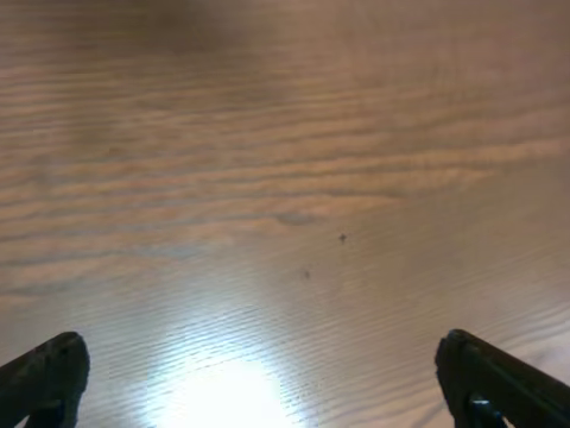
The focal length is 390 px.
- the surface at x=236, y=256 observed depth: 27.3 centimetres
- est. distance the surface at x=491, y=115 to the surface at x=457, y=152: 4.8 centimetres
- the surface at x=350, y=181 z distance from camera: 30.0 centimetres
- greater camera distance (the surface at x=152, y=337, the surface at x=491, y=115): the surface at x=491, y=115
